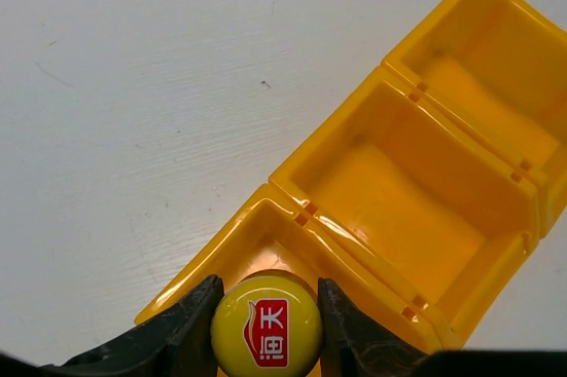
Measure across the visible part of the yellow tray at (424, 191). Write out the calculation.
Physical size ≈ 17.8 cm
Edge pixels: (313, 133), (491, 302)
Size in pixels = √((491 − 313)² + (302 − 133)²) = 245 px
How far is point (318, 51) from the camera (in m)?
0.373
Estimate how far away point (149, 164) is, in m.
0.342
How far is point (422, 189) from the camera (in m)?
0.346
